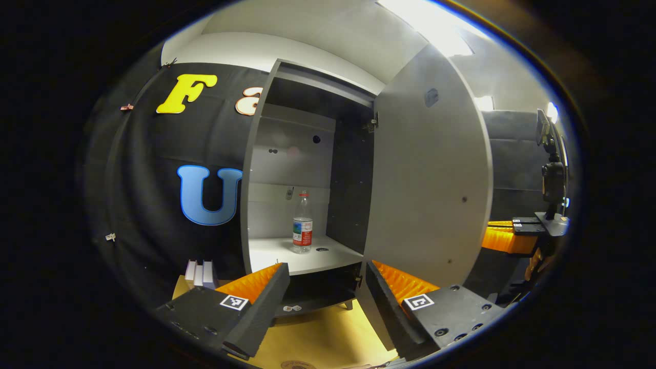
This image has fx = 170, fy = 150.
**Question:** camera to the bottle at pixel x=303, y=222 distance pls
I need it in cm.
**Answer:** That's 49.4cm.

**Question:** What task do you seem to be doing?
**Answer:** Reaching into an open cabinet, perhaps to get or place a bottle.

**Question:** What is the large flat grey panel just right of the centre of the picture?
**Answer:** It is the open door of the cabinet.

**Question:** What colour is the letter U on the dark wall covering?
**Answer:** Blue.

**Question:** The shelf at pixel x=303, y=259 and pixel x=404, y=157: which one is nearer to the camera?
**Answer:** Pixel x=404, y=157 is nearer.

